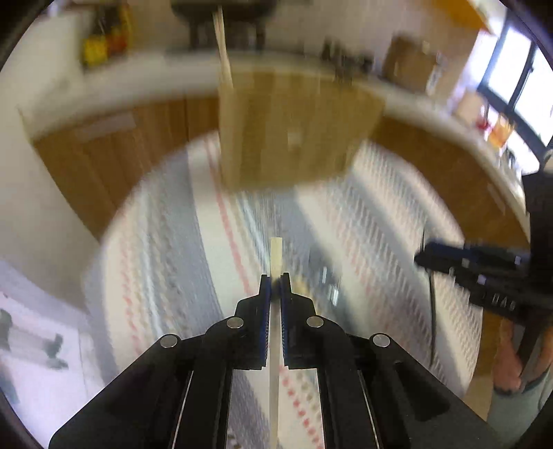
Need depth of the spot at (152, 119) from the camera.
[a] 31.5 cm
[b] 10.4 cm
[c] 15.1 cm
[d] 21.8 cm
[a] 31.5 cm
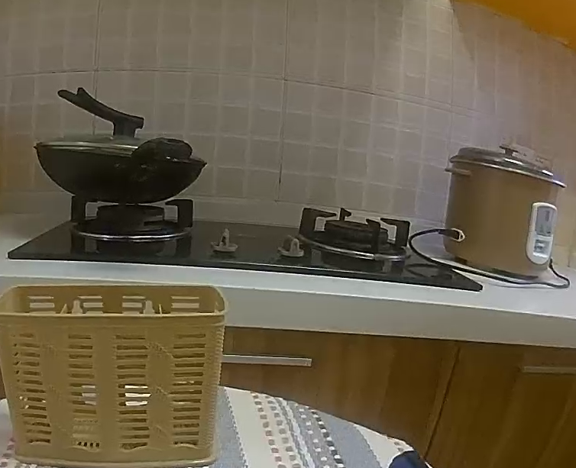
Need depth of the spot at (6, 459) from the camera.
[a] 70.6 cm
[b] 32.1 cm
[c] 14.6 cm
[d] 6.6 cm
[b] 32.1 cm
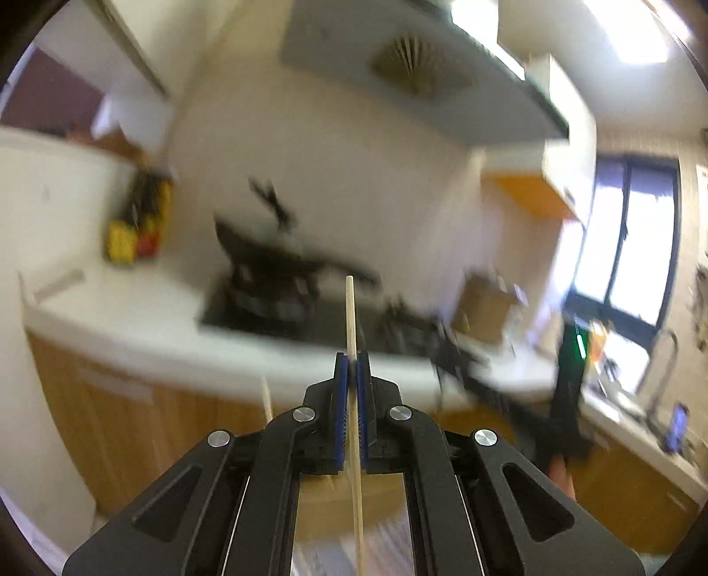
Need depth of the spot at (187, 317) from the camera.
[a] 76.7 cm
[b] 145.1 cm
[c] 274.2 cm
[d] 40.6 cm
[d] 40.6 cm
